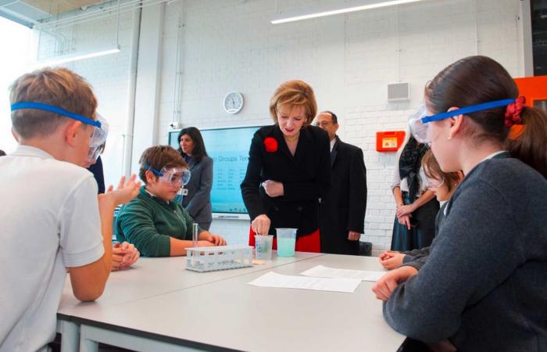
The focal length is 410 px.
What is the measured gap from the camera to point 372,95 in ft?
14.3

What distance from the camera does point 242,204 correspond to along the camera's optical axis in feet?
16.1

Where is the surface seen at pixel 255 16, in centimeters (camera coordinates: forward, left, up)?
(515, 22, 202)

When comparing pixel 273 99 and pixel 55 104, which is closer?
pixel 55 104

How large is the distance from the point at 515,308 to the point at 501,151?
34 centimetres

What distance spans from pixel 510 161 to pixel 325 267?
90cm

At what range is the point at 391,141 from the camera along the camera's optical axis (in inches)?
164

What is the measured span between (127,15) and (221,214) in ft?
11.0

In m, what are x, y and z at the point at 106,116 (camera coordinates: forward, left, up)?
(5.96, 2.44, 0.86)

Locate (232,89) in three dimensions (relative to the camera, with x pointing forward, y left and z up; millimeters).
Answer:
(5184, 522, 1098)

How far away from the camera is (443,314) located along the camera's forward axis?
2.43ft

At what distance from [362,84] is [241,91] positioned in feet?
5.02

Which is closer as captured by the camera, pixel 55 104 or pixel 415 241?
pixel 55 104

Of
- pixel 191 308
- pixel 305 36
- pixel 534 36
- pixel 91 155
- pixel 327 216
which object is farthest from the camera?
pixel 305 36

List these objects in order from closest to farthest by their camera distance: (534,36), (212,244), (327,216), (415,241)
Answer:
(212,244) < (415,241) < (327,216) < (534,36)

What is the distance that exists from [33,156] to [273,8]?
180 inches

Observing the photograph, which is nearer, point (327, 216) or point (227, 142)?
point (327, 216)

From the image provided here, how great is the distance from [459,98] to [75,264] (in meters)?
0.96

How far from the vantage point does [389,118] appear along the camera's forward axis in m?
4.26

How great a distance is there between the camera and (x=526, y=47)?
3.74 meters

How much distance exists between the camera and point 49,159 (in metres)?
0.98

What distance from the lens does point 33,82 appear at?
101 centimetres

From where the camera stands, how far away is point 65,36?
21.2ft
